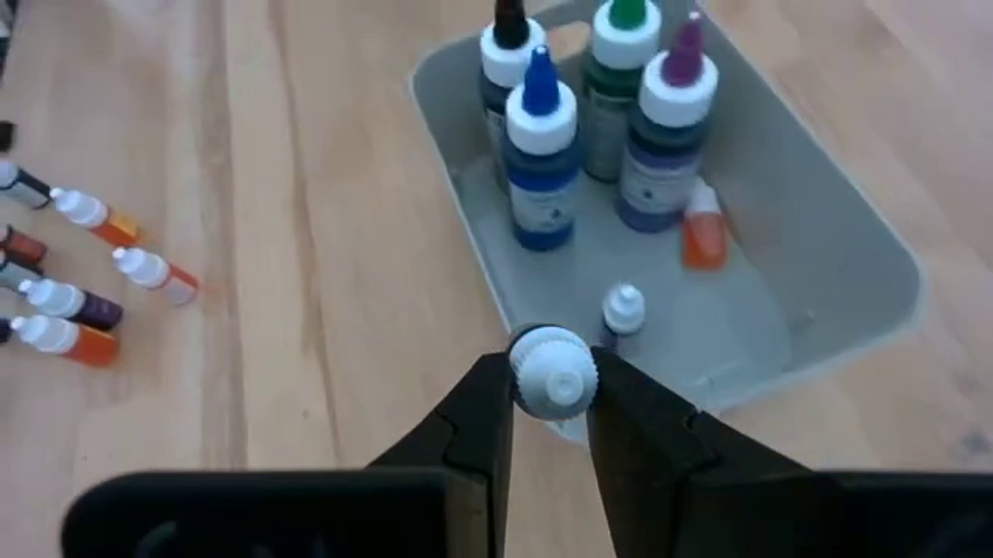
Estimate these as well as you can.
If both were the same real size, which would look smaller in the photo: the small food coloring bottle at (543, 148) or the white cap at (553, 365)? the small food coloring bottle
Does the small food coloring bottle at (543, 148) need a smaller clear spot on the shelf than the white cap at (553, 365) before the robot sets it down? no
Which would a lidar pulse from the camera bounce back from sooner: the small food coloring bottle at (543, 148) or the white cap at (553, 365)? the white cap
